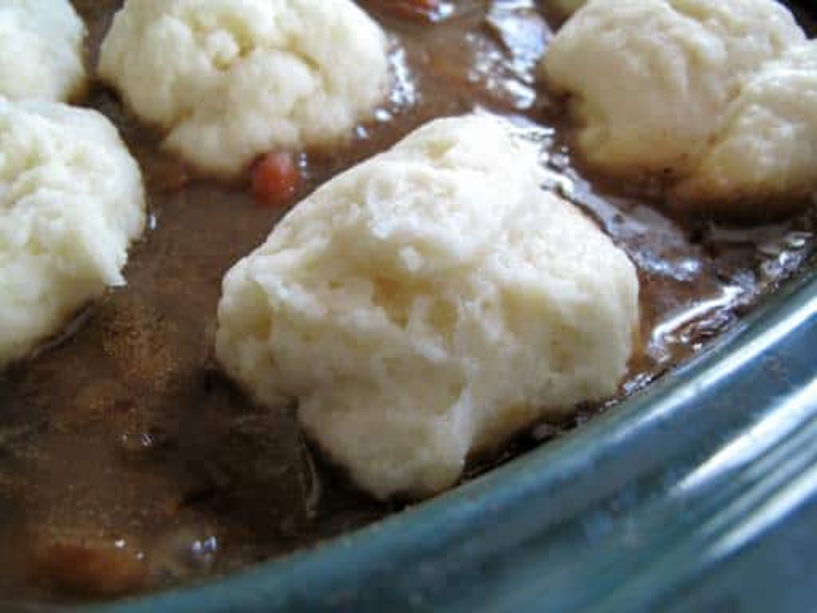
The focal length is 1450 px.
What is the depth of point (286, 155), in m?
0.252
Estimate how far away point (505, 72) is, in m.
0.277
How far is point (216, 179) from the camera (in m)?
0.251
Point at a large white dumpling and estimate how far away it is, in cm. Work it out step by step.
Pixel: (430, 308)
Endpoints: (222, 363), (624, 254)
Size in pixels = √((624 - 222)² + (363 - 254)²) = 417 px
Physical size ≈ 6.0 cm
Depth = focal length · physical size / size in pixels = 1450 · 6.0 / 417 = 20.9 cm
